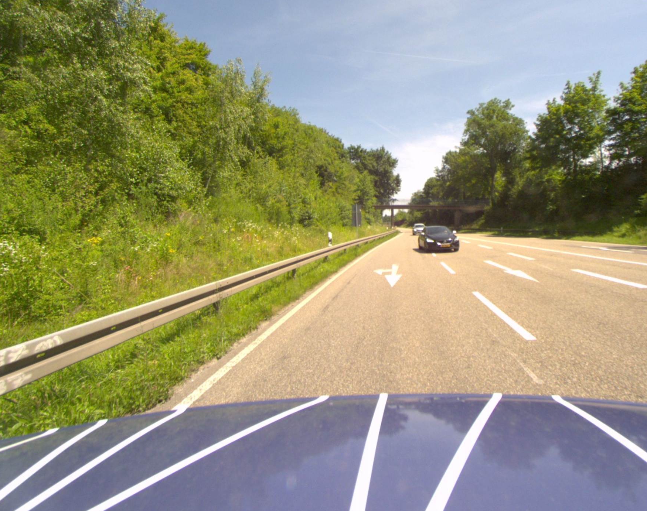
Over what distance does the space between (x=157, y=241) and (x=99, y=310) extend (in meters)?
4.56

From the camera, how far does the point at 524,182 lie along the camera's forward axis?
38.8 meters

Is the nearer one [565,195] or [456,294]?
[456,294]

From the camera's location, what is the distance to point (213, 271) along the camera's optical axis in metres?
11.7

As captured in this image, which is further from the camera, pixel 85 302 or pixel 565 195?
pixel 565 195

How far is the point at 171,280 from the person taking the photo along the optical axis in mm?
9929

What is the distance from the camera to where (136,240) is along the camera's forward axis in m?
10.6

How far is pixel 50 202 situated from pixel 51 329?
196 inches

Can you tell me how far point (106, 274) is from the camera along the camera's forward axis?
27.3 ft

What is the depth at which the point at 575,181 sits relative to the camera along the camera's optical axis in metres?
28.9

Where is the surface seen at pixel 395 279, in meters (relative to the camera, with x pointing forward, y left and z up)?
(10.03, -2.24, -0.73)

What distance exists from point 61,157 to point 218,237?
514cm

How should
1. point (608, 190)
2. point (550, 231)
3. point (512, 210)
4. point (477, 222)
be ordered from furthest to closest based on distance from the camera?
point (477, 222) > point (512, 210) > point (550, 231) > point (608, 190)

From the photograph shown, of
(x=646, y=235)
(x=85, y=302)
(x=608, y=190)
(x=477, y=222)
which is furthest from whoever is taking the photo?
(x=477, y=222)

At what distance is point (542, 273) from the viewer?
30.5 ft

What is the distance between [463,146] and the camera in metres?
49.5

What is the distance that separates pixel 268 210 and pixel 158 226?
9.73m

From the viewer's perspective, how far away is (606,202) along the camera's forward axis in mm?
25755

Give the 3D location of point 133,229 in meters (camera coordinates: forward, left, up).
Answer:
(11.96, 5.83, 0.90)

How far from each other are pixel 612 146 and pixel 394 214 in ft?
150

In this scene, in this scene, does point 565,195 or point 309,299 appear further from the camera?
point 565,195

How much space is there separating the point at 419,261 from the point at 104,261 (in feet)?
35.2

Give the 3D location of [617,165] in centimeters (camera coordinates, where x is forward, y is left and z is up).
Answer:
(2410, -2513, 756)
